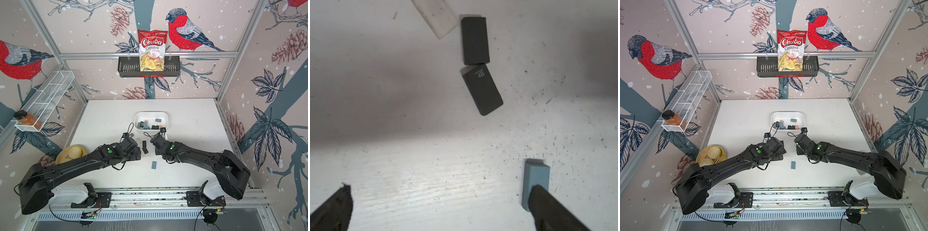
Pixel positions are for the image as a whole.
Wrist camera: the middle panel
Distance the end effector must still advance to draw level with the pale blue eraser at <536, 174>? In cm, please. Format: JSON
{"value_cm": 7}
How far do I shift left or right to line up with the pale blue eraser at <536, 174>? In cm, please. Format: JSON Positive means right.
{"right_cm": 10}
